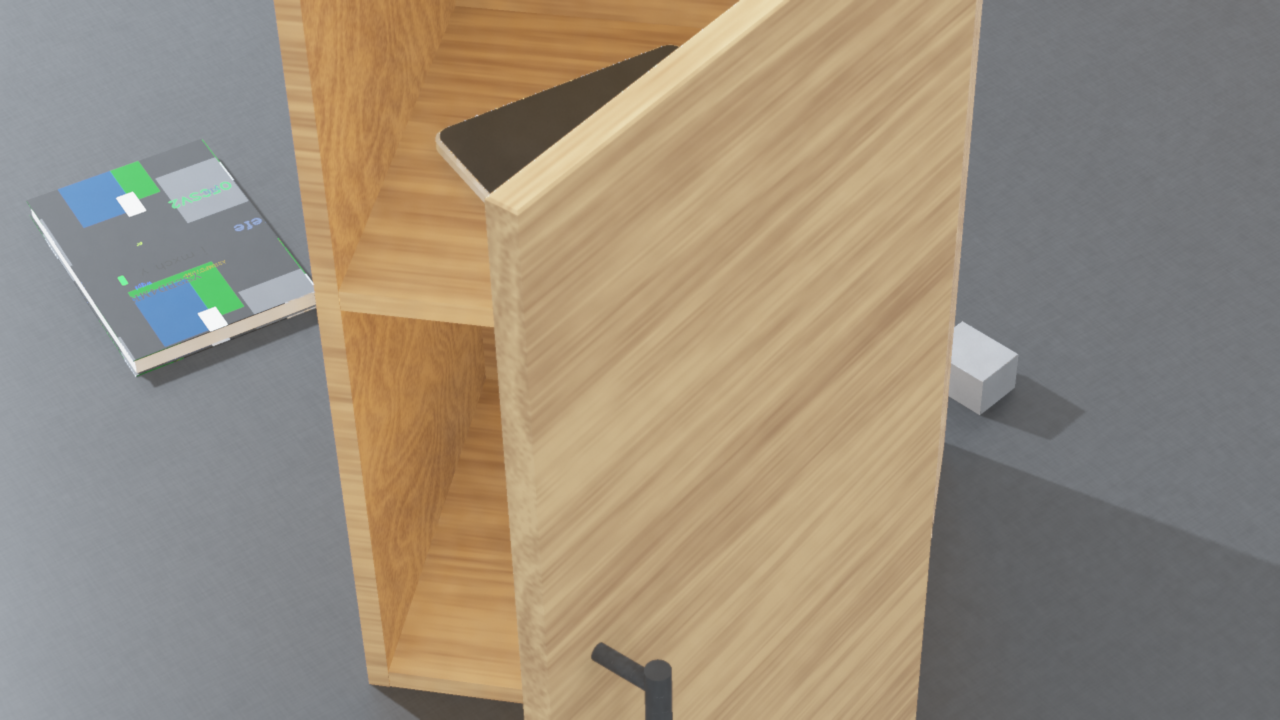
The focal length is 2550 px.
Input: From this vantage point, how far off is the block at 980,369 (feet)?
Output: 5.0 ft
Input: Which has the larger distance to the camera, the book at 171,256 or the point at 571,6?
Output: the book at 171,256
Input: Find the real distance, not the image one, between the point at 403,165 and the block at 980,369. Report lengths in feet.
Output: 1.4 ft
